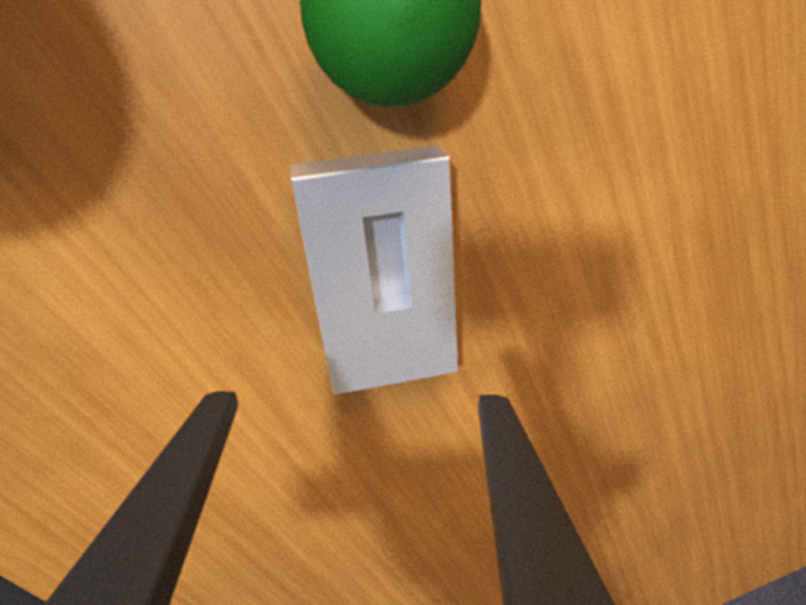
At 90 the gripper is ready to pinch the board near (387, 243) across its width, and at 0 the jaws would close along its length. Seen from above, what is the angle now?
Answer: 85°
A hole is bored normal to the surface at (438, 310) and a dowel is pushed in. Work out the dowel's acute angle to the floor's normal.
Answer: 0°
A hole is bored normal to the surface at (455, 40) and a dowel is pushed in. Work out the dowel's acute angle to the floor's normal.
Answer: 38°
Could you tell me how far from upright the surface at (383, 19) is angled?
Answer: 78°
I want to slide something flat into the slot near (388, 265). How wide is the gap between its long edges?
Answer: 0.5 inches
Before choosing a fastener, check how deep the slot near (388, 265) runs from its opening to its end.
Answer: 0.4 inches
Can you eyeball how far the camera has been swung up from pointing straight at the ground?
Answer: 31°
